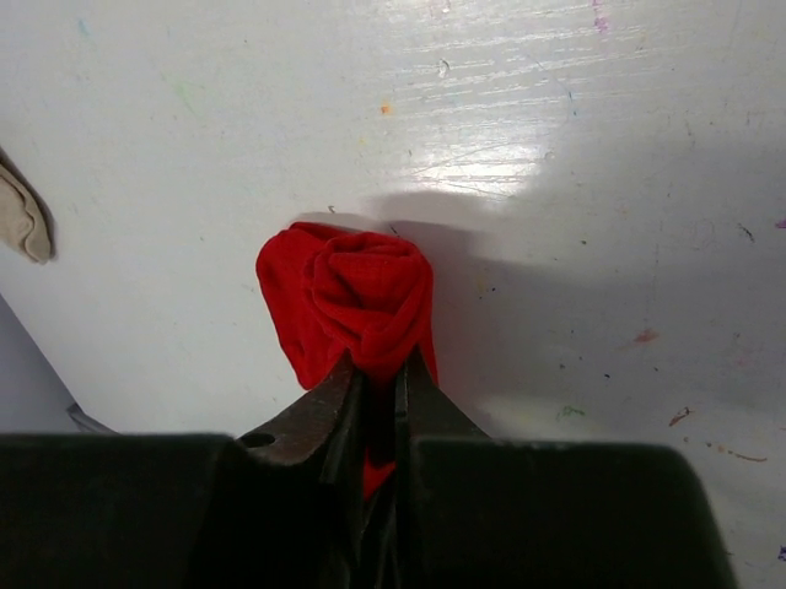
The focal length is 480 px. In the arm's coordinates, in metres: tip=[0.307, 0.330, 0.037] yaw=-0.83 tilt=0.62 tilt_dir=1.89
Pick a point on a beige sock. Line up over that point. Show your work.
Beige sock: at (22, 227)
Spot straight below the gripper: (427, 310)
Offset right in the picture ~ -0.294 m
Offset up in the picture ~ -0.046 m, after correcting for the viewing angle (in raw pixels, the point is above the landing spot)
Picture right, in the arm's axes = (cos(yaw), sin(yaw)) = (cos(-0.83), sin(-0.83)) = (0.675, -0.738)
Picture up, in the arm's axes = (-sin(yaw), cos(yaw)) = (0.738, 0.675)
Move = offset right * picture right + offset up * picture up = -0.294 * (0.675, -0.738) + (-0.046) * (0.738, 0.675) = (-0.232, 0.186) m
Target = tip + move = (0.307, 0.330) + (-0.232, 0.186) = (0.075, 0.516) m
Distance to move = sqrt((-0.232)**2 + 0.186**2) = 0.297 m
Lined up before moving (within 0.02 m)? 0.297 >= 0.02, so no
